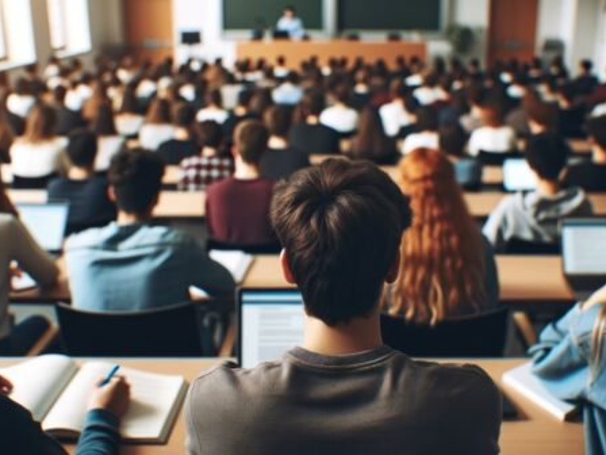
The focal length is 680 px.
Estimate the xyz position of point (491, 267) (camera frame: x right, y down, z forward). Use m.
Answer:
(0.70, 0.15, 2.48)

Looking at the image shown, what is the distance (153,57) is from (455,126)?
14261 mm

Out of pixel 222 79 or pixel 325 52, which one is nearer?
pixel 222 79

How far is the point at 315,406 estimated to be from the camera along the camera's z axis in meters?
1.05

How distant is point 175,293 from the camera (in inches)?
100

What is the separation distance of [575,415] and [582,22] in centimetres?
1554

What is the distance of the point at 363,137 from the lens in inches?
226

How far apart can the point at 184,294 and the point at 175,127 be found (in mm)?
4054

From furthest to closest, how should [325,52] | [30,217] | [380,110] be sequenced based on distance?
[325,52] > [380,110] > [30,217]

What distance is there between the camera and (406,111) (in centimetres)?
749

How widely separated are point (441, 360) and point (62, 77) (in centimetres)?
988

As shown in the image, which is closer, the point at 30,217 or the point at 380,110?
the point at 30,217

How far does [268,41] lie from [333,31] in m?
2.04

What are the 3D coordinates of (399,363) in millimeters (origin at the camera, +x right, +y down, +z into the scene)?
(156, 219, 1087)

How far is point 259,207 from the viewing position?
3623mm

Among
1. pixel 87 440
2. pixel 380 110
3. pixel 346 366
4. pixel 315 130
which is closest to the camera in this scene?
pixel 346 366

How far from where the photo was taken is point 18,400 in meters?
1.72

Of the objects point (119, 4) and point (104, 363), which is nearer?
point (104, 363)

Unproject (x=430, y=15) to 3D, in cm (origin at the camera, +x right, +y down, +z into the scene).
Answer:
(310, -514, 1636)

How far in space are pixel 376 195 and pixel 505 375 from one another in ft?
3.53

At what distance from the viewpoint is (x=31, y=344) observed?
278 centimetres

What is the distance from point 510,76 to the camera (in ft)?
36.5

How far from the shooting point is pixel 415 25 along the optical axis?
53.7 feet
